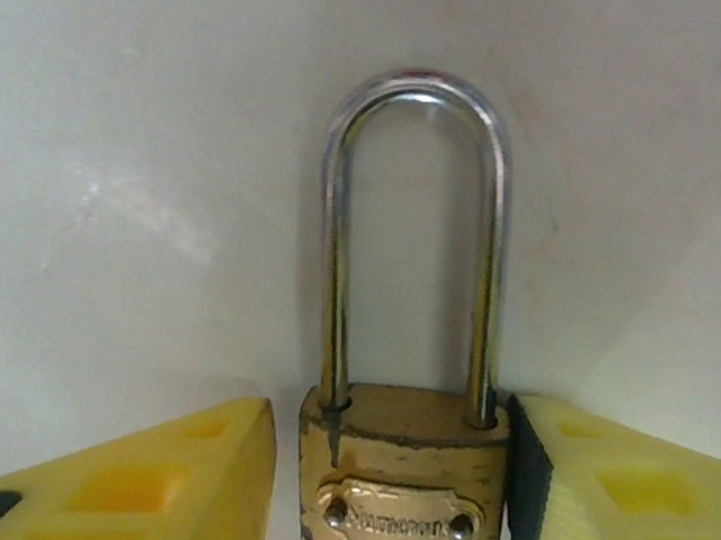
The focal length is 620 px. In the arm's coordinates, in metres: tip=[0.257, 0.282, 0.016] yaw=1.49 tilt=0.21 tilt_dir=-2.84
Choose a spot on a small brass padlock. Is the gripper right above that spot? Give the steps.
Small brass padlock: at (402, 492)
Where the gripper would land: (391, 429)
Error right in the picture ~ 0.002 m
Error up in the picture ~ -0.001 m
Picture right, in the arm's axes = (cos(yaw), sin(yaw)) = (cos(1.49), sin(1.49)) = (0.081, 0.997)
Picture up, in the arm's axes = (-sin(yaw), cos(yaw)) = (-0.997, 0.081)
Move = error right * picture right + error up * picture up = 0.002 * (0.081, 0.997) + (-0.001) * (-0.997, 0.081) = (0.001, 0.002) m
New position = tip + move = (0.257, 0.282) + (0.001, 0.002) = (0.258, 0.284) m
Length of the move = sqrt(0.001**2 + 0.002**2) = 0.002 m
Lined up (within 0.02 m)? 0.002 < 0.02, so yes
